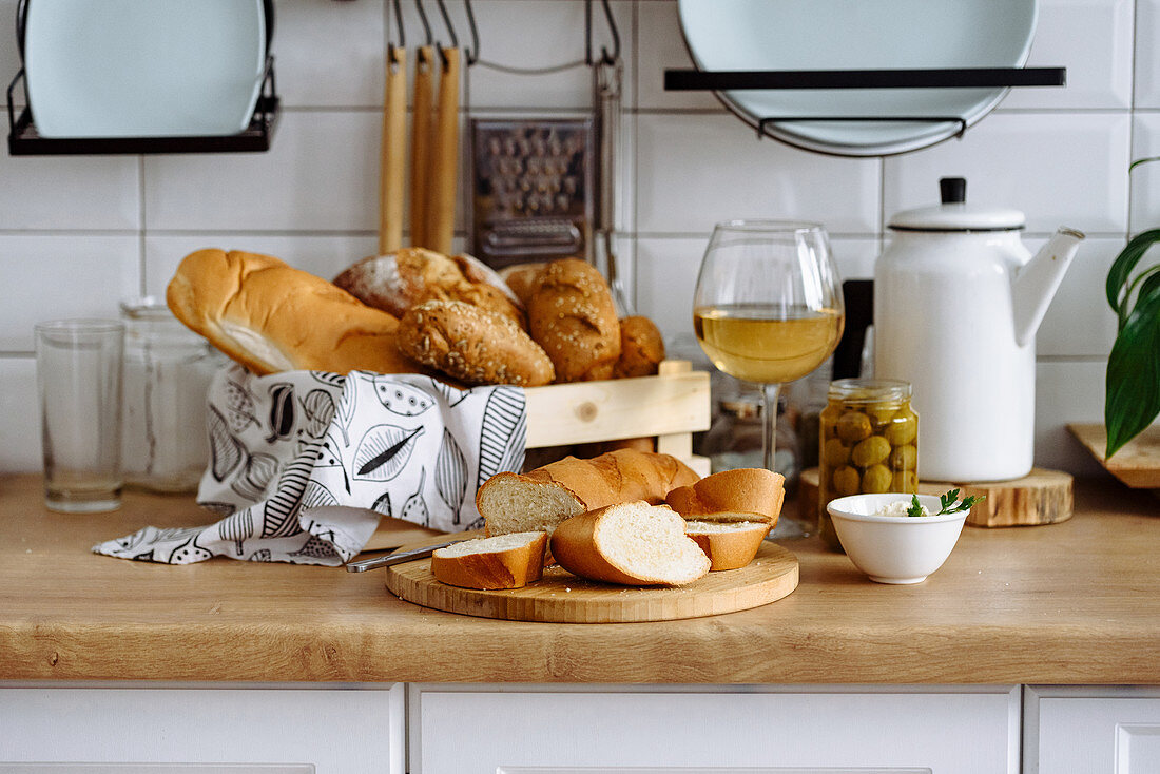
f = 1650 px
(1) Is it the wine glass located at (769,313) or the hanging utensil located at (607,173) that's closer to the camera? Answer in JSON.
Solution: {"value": "wine glass"}
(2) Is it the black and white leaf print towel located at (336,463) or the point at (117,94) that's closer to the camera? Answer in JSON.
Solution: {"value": "black and white leaf print towel located at (336,463)"}
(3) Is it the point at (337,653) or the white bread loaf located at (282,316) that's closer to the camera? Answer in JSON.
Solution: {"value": "point at (337,653)"}
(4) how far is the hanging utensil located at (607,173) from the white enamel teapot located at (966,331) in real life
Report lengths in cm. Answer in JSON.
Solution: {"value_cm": 33.8}
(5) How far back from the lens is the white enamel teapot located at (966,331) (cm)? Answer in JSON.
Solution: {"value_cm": 121.8}
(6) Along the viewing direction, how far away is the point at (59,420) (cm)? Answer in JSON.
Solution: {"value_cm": 128.7}
